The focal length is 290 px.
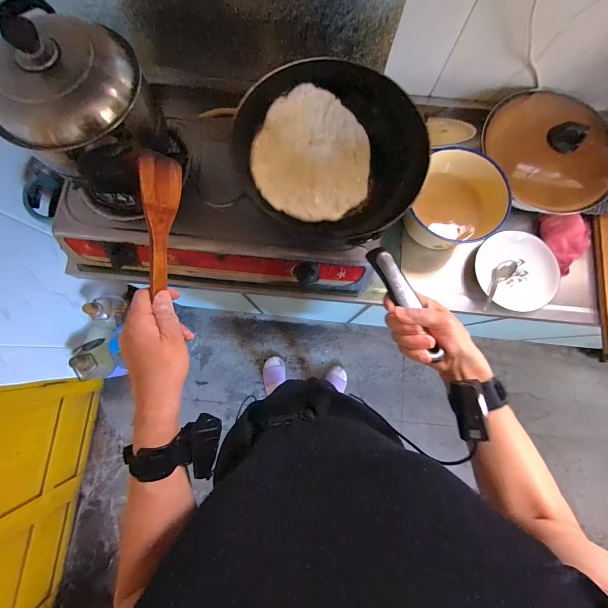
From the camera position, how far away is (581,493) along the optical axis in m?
1.383

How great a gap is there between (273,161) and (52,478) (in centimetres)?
154.1

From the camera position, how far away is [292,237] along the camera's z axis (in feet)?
2.048

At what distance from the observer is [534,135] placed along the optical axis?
74.0 cm

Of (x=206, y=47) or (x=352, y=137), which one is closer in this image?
(x=352, y=137)

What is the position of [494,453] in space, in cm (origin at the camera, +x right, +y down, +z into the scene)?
(23.1, 18.1, 34.9)

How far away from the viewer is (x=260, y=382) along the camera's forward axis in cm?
145.8

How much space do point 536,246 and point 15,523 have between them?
1.911 metres

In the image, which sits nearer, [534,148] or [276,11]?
[276,11]

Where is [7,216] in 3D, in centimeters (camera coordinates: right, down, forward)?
(-93.9, -27.6, 91.2)

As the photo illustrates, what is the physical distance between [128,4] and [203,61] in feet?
0.527

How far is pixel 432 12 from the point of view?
1.902 ft

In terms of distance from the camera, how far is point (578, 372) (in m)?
1.490

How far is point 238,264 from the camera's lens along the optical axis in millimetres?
648

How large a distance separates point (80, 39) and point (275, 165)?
32.3 cm

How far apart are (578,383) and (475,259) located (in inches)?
53.81

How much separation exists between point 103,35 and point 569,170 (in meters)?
0.998

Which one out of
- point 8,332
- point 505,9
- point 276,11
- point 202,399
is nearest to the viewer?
point 505,9

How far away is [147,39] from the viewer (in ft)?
2.070

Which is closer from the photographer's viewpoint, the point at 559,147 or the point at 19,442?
the point at 559,147

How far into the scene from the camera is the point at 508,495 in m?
0.328

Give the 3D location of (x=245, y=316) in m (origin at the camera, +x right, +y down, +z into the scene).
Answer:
(-0.299, 0.067, 1.477)

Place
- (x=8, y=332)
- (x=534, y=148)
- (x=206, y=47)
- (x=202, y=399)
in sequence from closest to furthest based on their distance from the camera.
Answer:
(x=206, y=47) → (x=534, y=148) → (x=8, y=332) → (x=202, y=399)
